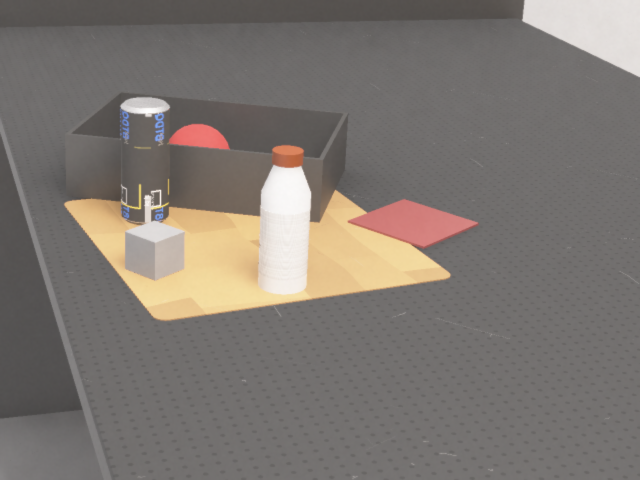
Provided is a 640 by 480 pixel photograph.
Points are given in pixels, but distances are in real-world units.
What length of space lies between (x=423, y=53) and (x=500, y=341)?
1.161 metres

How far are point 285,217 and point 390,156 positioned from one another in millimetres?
493

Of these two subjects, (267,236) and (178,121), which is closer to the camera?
(267,236)

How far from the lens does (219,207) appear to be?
1.462m

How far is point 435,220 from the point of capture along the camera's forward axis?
1.467 m

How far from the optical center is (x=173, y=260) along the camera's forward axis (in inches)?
50.64

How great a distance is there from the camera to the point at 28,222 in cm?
146.3

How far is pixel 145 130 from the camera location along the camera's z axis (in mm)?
1369

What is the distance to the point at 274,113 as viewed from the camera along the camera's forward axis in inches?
63.61

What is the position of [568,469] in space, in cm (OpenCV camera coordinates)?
(19.1, 17.7, 98.2)

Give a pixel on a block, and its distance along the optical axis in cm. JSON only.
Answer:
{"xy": [154, 250], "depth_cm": 126.0}

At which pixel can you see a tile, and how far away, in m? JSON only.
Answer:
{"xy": [413, 223], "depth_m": 1.454}

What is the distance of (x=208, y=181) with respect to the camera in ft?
4.765

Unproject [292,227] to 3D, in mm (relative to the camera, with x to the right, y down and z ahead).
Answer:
(-27, -12, 1234)

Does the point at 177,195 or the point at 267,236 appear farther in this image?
the point at 177,195

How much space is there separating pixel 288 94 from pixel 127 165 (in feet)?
2.009

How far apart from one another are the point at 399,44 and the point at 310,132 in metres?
0.757

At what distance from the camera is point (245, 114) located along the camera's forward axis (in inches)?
63.87

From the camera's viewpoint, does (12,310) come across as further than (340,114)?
Yes
